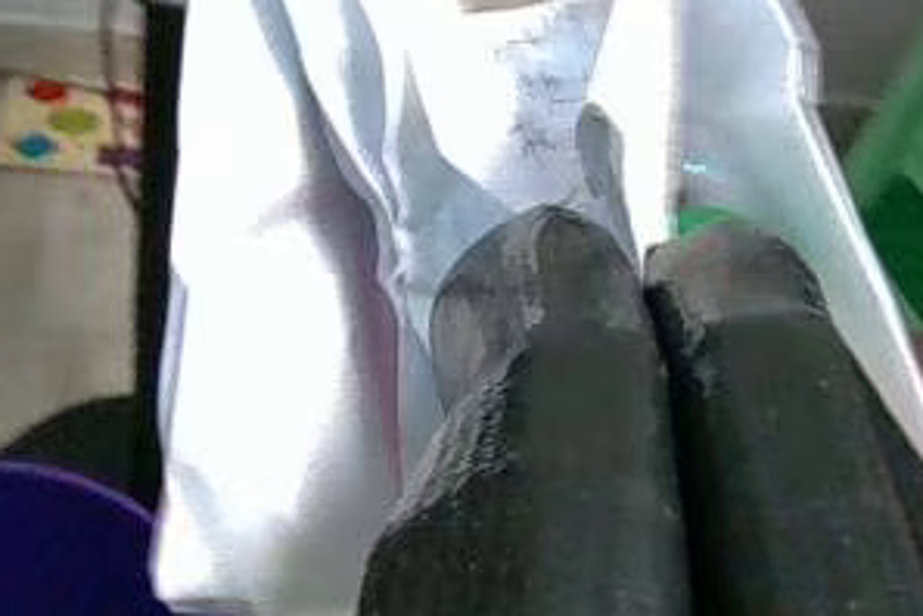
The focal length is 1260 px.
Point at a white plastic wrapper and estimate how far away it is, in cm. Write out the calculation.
Pixel: (368, 122)
Endpoints: (171, 262), (819, 127)
Size in the image = √((819 − 171)² + (262 − 127)²) = 662 px
Real size ≈ 6.6 cm
Depth = focal length × real size / size in the image = 1260 × 6.6 / 662 = 12.6 cm
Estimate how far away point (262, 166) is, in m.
0.130
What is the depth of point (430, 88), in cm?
13.2
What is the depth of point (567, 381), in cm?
6.9
